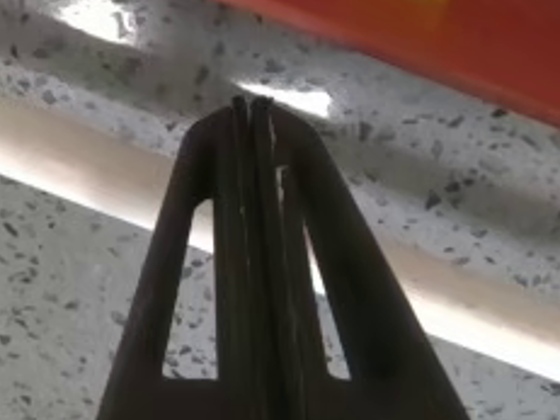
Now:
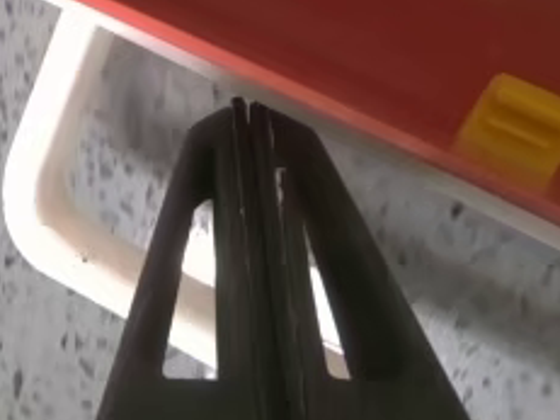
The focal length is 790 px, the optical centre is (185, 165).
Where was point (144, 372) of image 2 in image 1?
on the gripper
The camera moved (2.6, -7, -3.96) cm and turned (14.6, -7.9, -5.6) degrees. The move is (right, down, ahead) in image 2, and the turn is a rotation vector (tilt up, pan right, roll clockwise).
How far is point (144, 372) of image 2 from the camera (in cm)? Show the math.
In image 1: it moves with the camera, so can't triangulate
Depth by eye: about 8.0 cm
